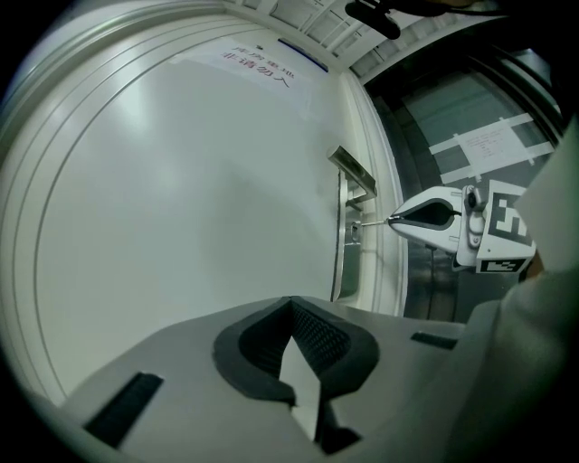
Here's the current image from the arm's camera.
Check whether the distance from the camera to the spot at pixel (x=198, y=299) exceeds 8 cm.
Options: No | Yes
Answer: Yes
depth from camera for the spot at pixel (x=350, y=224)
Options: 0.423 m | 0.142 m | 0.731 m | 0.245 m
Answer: 0.245 m
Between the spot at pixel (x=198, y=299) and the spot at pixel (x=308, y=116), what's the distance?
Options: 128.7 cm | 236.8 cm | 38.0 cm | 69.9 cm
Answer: 38.0 cm
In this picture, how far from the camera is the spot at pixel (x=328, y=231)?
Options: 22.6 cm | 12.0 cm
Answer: 22.6 cm
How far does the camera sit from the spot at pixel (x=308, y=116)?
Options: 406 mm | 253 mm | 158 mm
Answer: 253 mm
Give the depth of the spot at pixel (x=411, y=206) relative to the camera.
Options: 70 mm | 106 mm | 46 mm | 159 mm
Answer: 159 mm
